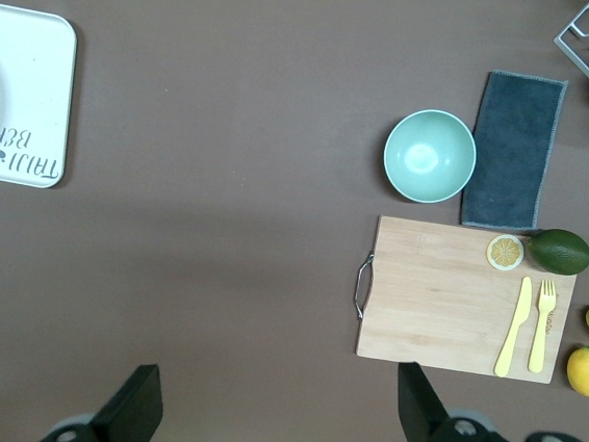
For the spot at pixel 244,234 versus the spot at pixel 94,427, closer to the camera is the spot at pixel 94,427.
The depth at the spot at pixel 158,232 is 65.8 centimeters.
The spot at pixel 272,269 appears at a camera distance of 65.6 centimeters.
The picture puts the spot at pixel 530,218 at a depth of 62.3 centimeters.
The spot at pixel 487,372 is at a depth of 65.0 centimeters.
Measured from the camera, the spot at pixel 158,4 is 61.3 centimeters away.
